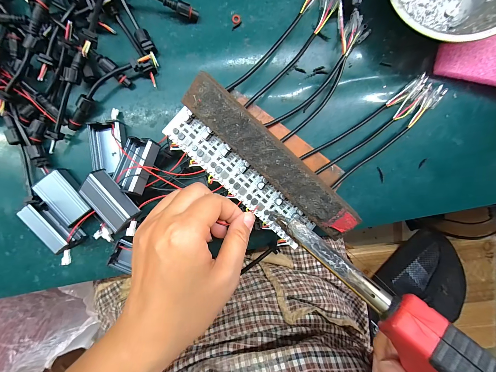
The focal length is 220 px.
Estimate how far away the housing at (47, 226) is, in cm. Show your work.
Edge pixels: (28, 204), (71, 247)
True span ≈ 5.8 cm
Span in pixels = √((71 − 28)² + (247 − 204)²) = 61 px
Distance = focal length × true span / span in pixels = 220 × 5.8 / 61 = 20.9 cm
